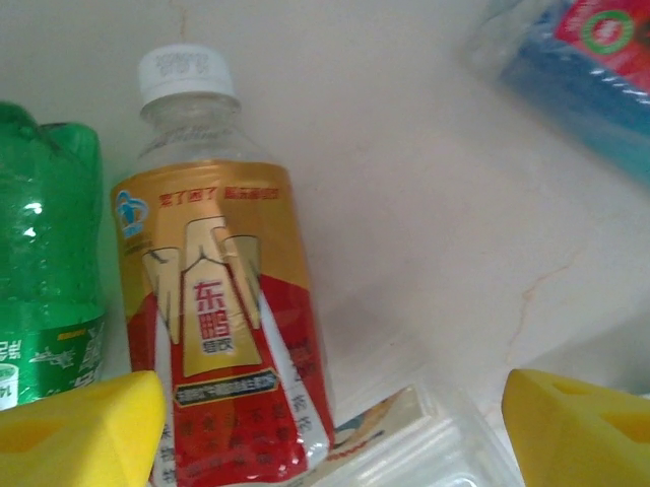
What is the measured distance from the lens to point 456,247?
6.43 inches

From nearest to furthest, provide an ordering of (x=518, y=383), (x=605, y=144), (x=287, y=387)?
1. (x=518, y=383)
2. (x=287, y=387)
3. (x=605, y=144)

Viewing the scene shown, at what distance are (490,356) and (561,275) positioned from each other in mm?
44

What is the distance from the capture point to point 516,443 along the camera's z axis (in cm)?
8.8

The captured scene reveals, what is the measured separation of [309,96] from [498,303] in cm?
11.5

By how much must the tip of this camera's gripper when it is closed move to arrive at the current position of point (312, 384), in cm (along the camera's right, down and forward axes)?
(-0.5, 0.5, 2.0)

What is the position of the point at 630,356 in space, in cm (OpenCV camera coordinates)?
(12.6, 4.7, 16.3)

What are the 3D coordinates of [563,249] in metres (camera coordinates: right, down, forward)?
(0.098, 0.003, 0.163)

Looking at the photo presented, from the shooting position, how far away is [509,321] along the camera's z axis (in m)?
0.163

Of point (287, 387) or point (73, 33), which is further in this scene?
point (73, 33)

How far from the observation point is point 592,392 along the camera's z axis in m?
0.077

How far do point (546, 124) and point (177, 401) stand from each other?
0.169 m

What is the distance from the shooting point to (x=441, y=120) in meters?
0.164

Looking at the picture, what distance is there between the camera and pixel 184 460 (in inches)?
4.15

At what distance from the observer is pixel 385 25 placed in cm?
16.4

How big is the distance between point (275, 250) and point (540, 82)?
0.107 metres

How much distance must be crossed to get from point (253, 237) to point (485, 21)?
13.6 centimetres

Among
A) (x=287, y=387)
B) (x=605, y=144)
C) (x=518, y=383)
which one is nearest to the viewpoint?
(x=518, y=383)

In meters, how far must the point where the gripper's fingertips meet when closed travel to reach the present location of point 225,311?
0.035

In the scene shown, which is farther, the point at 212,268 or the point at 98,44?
the point at 98,44

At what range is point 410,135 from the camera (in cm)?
16.4

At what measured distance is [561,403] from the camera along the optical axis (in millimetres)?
72

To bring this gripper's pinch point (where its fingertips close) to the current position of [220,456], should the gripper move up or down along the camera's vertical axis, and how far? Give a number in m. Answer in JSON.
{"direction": "down", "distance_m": 0.021}

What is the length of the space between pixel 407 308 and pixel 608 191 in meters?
0.096

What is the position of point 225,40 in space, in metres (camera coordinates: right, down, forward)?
(-0.041, -0.084, 0.164)

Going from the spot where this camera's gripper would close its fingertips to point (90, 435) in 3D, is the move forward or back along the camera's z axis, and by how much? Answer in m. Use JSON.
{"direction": "back", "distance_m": 0.026}

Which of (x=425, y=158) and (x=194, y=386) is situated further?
(x=425, y=158)
